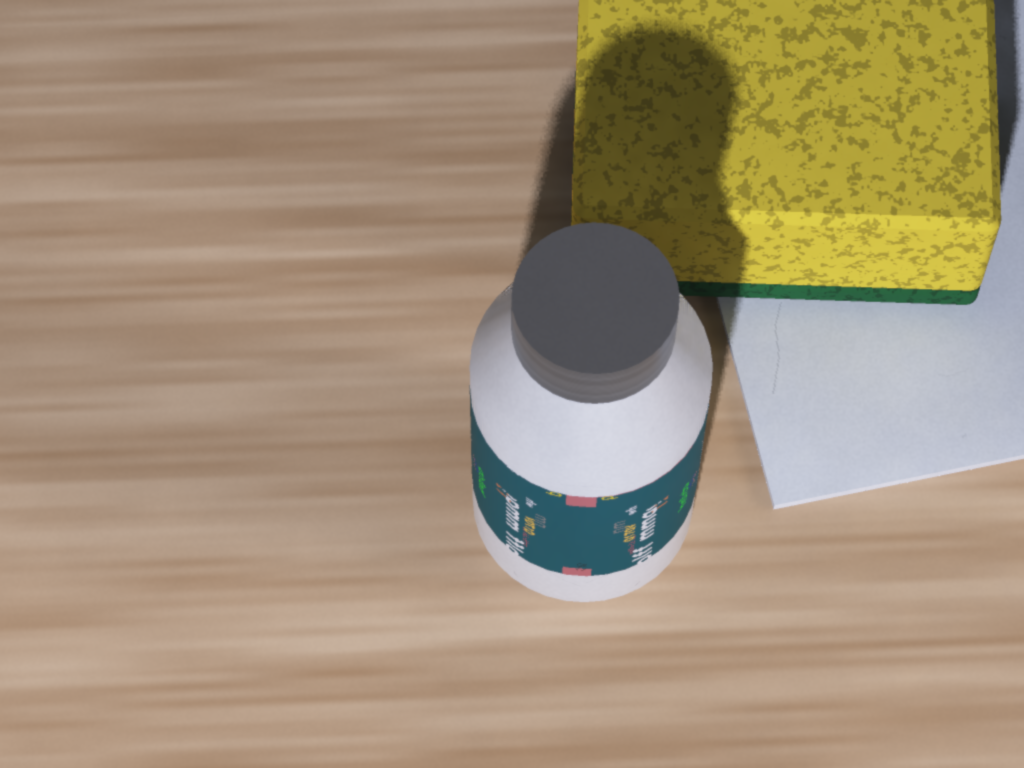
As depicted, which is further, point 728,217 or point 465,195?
point 465,195

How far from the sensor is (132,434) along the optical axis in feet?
2.118

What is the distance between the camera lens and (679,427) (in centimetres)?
57.2

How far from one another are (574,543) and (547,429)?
42mm

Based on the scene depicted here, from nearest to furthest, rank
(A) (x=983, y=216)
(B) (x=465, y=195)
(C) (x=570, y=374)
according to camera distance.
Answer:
(C) (x=570, y=374) < (A) (x=983, y=216) < (B) (x=465, y=195)

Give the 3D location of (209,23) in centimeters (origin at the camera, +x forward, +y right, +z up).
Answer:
(68.6, -6.7, 8.0)

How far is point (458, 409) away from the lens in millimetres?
648

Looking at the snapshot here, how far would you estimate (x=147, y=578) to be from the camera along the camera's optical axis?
0.632 m

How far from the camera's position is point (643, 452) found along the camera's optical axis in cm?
57.0

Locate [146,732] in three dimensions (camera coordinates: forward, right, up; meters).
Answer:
(0.619, -0.073, -0.069)

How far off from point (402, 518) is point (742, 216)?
9.3 centimetres

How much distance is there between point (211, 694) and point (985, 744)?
0.508ft

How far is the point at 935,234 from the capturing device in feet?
2.054

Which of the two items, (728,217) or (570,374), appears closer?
(570,374)

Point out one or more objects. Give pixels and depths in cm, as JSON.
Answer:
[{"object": "sponge", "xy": [794, 143], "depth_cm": 63.0}]

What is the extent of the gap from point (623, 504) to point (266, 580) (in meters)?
0.087

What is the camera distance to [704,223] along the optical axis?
62.5 centimetres

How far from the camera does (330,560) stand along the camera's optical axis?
0.634m
